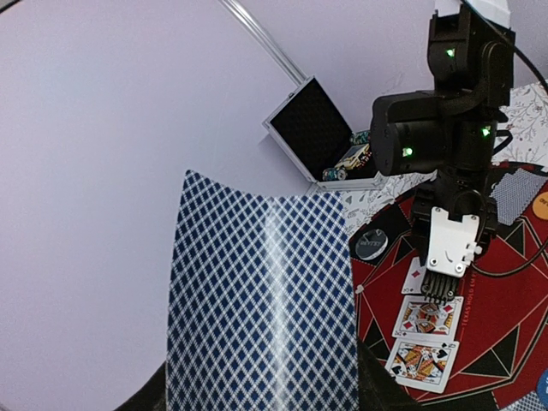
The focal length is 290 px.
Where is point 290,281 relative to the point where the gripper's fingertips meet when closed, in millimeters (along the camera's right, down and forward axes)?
(6, -27, -4)

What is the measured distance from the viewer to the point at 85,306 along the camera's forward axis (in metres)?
0.49

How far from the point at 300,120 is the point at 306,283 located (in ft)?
2.18

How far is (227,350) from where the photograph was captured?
0.250 ft

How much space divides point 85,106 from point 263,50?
541 mm

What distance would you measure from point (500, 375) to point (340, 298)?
0.27 m

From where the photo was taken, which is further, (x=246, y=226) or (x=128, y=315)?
(x=128, y=315)

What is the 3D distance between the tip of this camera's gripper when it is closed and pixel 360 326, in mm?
330

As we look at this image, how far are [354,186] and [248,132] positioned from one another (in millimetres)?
310

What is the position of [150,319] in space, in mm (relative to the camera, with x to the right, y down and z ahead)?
(-264, 258, 565)

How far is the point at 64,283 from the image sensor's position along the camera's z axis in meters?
0.48

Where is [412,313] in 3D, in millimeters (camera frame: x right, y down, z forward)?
(180, 143, 326)

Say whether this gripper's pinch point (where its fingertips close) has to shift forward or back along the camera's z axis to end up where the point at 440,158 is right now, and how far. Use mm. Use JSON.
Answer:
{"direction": "forward", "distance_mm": 124}

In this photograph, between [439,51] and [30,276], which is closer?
[439,51]

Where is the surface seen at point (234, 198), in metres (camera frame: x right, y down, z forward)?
(-0.014, -0.001, 0.106)

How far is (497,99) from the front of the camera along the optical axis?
7.02 inches

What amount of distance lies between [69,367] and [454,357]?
68.1cm

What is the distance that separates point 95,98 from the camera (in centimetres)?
54.7

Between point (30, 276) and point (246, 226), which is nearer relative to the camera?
point (246, 226)

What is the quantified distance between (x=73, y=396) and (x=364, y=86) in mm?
1078

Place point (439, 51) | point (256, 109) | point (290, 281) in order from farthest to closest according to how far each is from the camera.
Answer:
1. point (256, 109)
2. point (439, 51)
3. point (290, 281)

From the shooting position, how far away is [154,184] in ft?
2.00

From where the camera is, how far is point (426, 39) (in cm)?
54.9

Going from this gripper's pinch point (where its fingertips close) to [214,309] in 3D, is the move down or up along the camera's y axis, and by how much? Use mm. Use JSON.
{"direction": "up", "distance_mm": 19}

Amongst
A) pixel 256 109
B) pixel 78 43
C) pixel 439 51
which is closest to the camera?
pixel 439 51

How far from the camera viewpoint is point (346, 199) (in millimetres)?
656

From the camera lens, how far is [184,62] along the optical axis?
0.67m
